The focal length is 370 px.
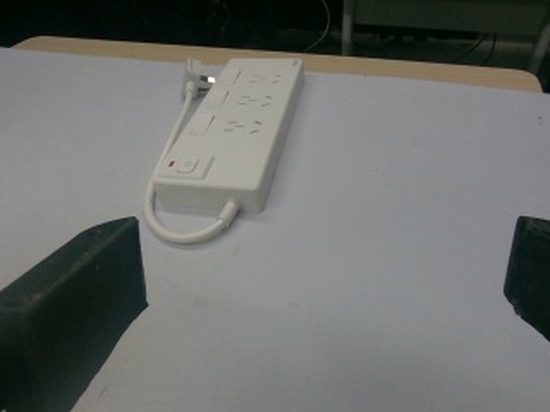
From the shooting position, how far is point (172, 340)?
222 mm

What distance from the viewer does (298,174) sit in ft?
1.039

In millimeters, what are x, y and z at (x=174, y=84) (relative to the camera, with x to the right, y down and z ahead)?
(-121, -146, 453)

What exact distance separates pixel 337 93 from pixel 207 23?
4.942ft

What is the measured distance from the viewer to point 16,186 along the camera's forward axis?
1.112ft

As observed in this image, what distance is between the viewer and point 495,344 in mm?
202

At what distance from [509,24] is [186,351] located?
1738 mm

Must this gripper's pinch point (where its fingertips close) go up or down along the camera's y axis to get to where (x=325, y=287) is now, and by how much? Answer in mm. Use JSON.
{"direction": "down", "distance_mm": 46}

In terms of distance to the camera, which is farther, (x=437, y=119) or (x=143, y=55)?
(x=143, y=55)

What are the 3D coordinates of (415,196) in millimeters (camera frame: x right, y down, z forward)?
(109, -7, 288)

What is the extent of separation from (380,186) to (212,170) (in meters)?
0.134

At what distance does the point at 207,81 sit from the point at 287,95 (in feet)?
0.351

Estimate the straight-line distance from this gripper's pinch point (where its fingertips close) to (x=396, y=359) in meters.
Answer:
0.130

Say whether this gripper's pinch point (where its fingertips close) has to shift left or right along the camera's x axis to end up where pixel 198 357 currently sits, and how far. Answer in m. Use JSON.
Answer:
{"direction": "left", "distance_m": 0.056}

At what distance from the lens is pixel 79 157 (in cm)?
36.4

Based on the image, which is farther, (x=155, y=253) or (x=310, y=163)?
(x=310, y=163)

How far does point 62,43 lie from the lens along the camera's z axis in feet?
2.066

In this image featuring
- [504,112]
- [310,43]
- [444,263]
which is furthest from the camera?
[310,43]

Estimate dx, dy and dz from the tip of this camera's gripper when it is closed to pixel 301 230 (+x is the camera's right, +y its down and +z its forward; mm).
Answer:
(7, 12, 161)

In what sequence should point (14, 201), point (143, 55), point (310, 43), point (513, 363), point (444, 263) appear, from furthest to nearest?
1. point (310, 43)
2. point (143, 55)
3. point (14, 201)
4. point (444, 263)
5. point (513, 363)

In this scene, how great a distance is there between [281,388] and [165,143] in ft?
0.842

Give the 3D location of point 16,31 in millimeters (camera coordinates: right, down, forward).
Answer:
(-661, -447, 973)

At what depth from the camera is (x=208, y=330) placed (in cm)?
22.5

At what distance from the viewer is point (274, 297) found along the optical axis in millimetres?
237

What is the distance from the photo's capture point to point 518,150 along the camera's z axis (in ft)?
1.037

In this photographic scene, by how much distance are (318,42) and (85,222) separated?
1.815 m

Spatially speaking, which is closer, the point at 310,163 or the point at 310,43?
the point at 310,163
